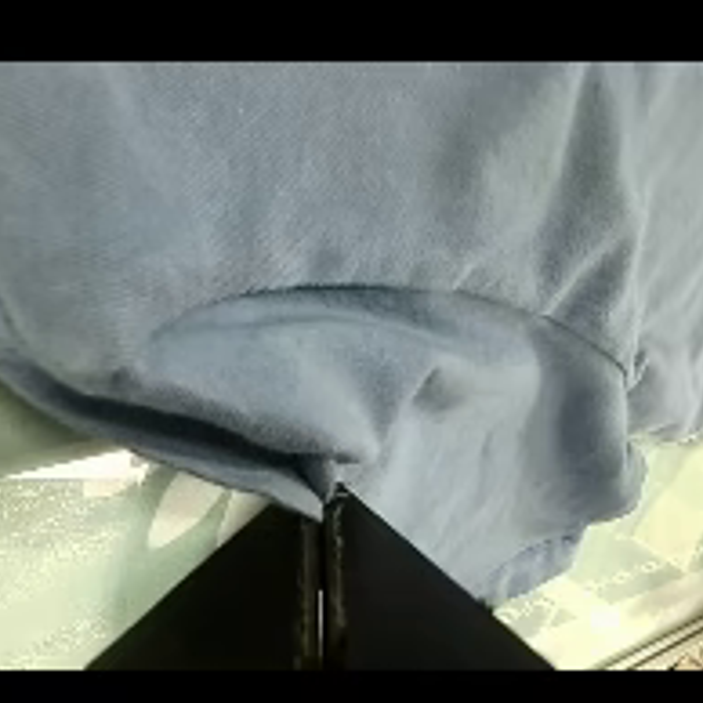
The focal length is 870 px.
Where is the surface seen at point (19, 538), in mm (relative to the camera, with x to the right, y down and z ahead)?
(-58, 33, 150)

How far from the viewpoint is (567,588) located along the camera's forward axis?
0.354 meters

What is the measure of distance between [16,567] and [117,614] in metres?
0.031

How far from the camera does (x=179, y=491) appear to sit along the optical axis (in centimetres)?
17.1

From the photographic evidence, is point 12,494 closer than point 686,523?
Yes

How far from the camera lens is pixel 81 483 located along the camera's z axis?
154 millimetres

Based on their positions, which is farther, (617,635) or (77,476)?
(617,635)

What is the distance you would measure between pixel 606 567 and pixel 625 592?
0.049m

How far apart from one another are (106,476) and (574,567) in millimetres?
241

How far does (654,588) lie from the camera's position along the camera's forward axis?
44.4cm

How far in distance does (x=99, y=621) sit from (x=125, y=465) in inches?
1.54

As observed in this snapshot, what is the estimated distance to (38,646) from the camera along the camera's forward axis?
0.166 meters

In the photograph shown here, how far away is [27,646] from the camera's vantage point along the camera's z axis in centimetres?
16.4

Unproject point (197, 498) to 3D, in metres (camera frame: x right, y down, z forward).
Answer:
(-0.031, 0.030, 0.175)

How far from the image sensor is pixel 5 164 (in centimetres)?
11.0

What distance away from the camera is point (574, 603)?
0.371 meters

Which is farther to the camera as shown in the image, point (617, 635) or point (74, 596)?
point (617, 635)

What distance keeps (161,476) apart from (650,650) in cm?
42.1

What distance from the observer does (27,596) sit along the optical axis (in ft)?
0.518

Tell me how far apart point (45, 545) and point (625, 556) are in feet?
0.966

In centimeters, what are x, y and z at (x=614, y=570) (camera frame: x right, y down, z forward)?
(11.6, 9.7, 38.4)
